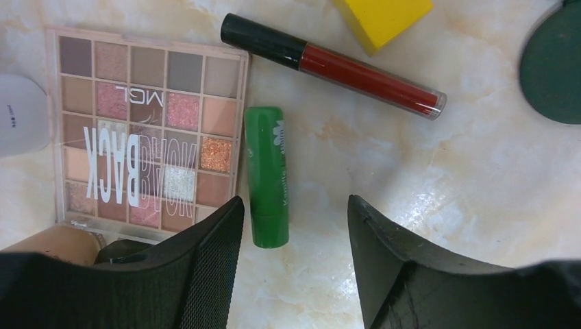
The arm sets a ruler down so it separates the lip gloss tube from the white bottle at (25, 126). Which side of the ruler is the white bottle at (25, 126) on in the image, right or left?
left
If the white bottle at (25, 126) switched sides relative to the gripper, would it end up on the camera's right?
yes
